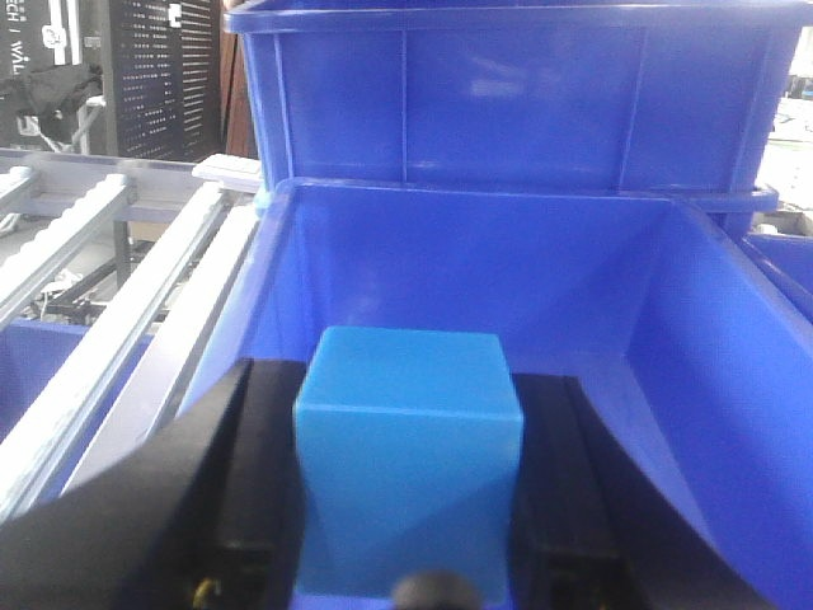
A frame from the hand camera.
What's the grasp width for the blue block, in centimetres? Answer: 3.3
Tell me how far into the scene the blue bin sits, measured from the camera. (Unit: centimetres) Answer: 55.9
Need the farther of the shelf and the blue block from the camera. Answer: shelf
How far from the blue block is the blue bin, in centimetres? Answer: 47.9
